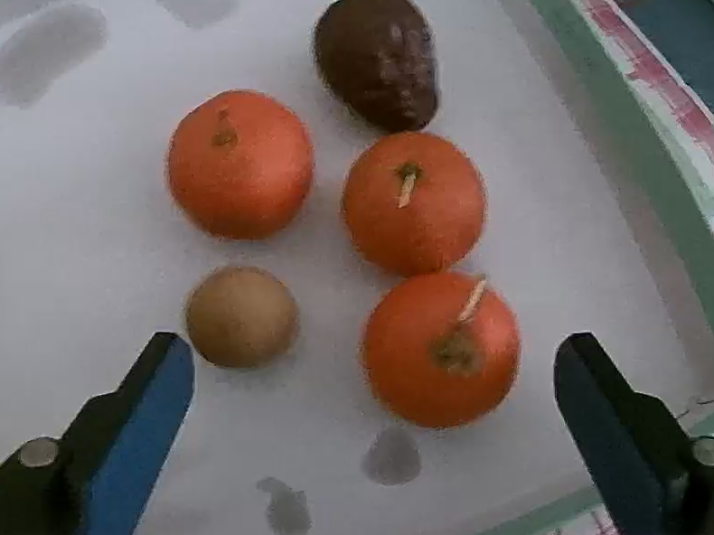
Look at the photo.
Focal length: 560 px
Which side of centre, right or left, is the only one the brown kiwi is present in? left
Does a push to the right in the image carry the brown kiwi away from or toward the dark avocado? toward
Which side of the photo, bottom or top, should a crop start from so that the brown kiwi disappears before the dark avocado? bottom
